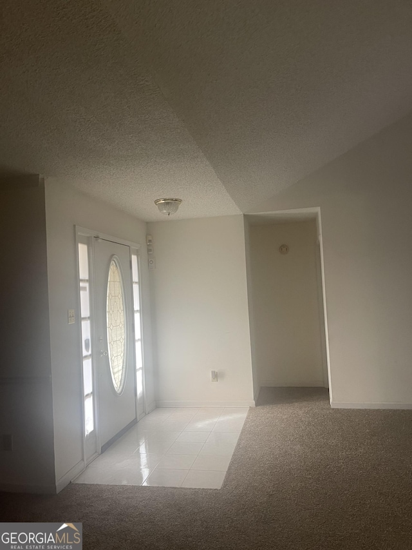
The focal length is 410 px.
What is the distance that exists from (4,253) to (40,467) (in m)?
1.65

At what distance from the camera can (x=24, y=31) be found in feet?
5.05

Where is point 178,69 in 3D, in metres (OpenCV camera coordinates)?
(-0.13, -1.00, 2.02)

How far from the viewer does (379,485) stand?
2.89m

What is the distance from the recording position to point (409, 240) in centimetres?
462

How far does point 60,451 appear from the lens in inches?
124

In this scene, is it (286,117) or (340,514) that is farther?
(286,117)

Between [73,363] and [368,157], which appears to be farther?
[368,157]

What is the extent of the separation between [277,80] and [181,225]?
297 centimetres

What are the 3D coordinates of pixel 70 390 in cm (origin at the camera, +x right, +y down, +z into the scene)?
(-110, 93, 336)

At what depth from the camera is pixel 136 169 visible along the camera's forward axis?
3223mm

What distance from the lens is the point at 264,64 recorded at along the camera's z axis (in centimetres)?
237

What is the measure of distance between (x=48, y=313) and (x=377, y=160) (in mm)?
3865

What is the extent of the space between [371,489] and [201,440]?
5.58 ft

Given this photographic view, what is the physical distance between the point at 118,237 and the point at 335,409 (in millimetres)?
3101

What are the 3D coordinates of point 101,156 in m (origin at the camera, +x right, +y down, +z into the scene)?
(-0.72, -0.82, 2.87)

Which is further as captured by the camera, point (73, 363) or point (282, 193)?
point (282, 193)

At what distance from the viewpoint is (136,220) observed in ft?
16.8

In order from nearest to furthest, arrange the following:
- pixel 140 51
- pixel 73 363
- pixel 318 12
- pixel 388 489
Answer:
pixel 140 51, pixel 318 12, pixel 388 489, pixel 73 363

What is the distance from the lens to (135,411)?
15.4ft

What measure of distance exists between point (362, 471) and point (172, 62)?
3054 mm

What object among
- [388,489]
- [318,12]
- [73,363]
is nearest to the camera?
[318,12]

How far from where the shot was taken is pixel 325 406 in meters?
4.86
